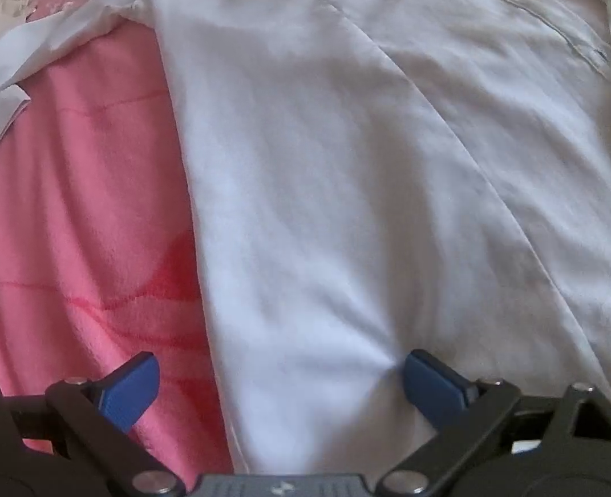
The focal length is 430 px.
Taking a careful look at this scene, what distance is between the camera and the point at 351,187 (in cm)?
17.3

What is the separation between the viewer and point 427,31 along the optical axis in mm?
192

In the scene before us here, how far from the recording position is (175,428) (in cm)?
15.5

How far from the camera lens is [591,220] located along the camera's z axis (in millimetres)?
136

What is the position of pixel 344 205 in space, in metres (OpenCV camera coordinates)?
(0.016, -0.017, 0.171)

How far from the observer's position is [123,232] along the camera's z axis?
0.201 m

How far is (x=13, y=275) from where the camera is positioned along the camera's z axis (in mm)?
217

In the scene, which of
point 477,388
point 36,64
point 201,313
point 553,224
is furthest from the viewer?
point 36,64

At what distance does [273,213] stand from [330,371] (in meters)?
0.069

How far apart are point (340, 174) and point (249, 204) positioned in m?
0.041

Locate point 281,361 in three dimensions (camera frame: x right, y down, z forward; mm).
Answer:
(-9, 41, 152)

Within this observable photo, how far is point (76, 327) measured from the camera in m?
0.178

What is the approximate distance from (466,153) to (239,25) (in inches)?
6.40

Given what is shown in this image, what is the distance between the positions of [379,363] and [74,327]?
0.461ft

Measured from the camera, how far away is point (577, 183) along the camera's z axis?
14.3 cm

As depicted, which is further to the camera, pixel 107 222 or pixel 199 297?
pixel 107 222

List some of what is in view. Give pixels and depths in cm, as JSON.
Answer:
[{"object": "white button shirt", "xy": [363, 124], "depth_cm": 18.1}, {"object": "pink bed cover", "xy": [88, 222], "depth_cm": 21.0}]

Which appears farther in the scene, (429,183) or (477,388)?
(429,183)
